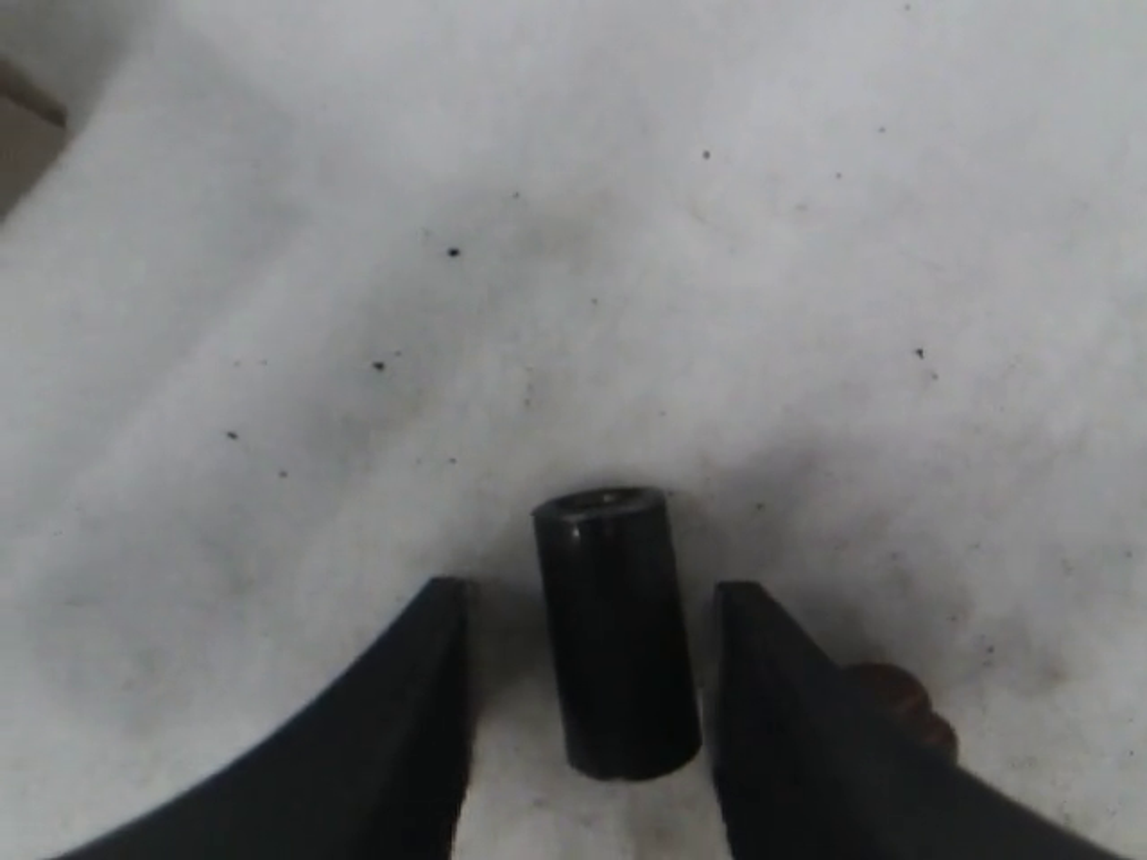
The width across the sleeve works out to 1.8 centimeters.
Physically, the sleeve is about 3.8 centimeters in length.
